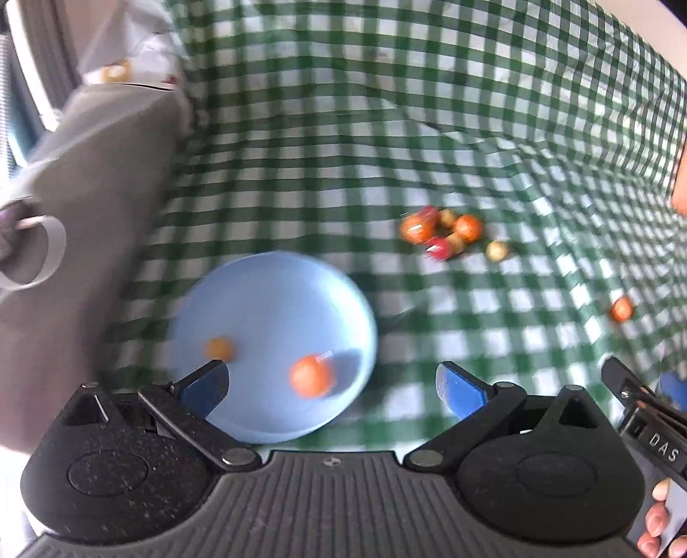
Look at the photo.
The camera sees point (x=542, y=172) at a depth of 49.5 cm.
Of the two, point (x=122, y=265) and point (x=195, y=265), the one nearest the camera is point (x=122, y=265).
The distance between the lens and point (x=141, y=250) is 35.6 cm.
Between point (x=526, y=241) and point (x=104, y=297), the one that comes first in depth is point (x=104, y=297).
